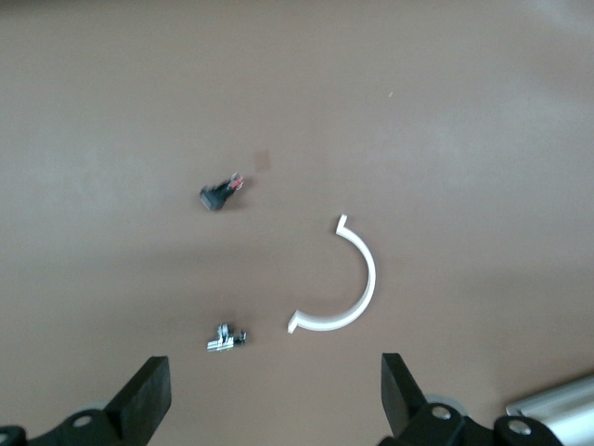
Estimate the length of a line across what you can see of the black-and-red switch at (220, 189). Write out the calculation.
Real size: about 6.7 cm
Edges: (204, 206), (237, 173)
Size in pixels = sqrt((237 - 204)^2 + (206 - 173)^2) = 47 px
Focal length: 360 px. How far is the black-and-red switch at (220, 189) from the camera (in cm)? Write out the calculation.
Depth = focal length * real size / size in pixels = 360 * 6.7 / 47 = 51.3 cm
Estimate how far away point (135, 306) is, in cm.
57.9
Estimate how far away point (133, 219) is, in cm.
56.8
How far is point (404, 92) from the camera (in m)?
0.534
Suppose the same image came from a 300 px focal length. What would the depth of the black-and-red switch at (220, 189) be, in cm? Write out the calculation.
Depth = focal length * real size / size in pixels = 300 * 6.7 / 47 = 42.8 cm
